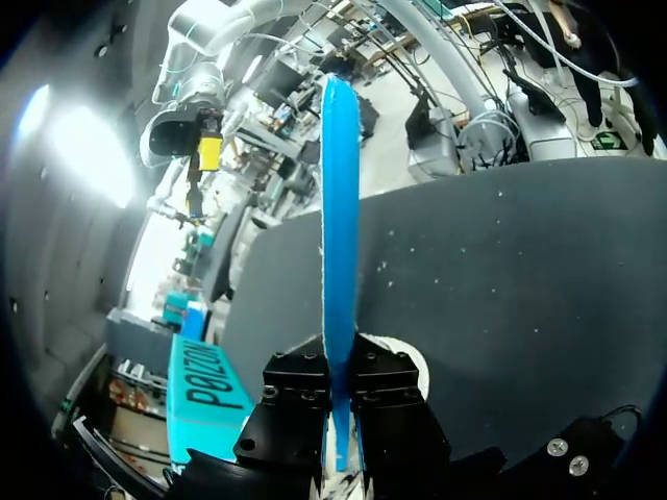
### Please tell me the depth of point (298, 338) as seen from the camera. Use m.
Approx. 0.292 m.

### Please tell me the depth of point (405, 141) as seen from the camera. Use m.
Approx. 1.552 m.

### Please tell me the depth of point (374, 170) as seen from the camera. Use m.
Approx. 1.701 m.

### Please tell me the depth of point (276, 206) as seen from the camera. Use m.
Approx. 3.188 m.

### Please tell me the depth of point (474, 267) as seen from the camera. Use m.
Approx. 0.154 m.

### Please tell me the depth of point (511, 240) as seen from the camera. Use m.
Approx. 0.136 m.

